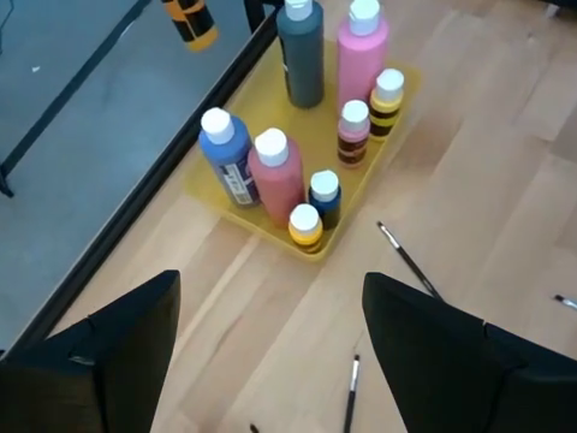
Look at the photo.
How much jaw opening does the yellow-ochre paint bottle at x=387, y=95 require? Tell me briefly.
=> Just about 33 mm.
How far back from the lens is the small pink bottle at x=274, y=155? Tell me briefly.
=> Approximately 336 mm.
